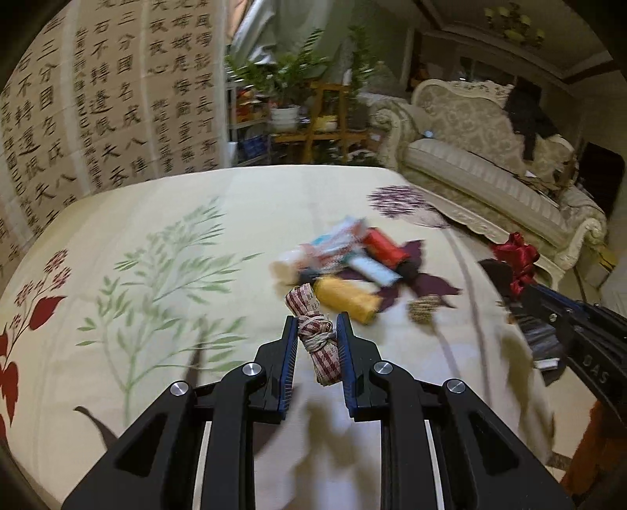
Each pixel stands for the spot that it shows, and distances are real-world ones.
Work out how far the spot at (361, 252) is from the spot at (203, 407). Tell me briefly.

Close to 20.0 cm.

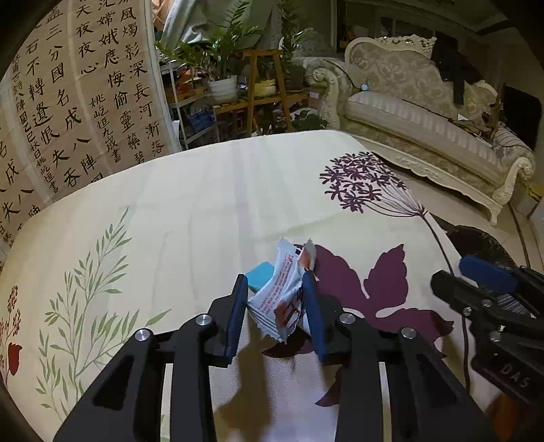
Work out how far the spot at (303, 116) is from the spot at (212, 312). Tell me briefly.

Close to 143.9 cm.

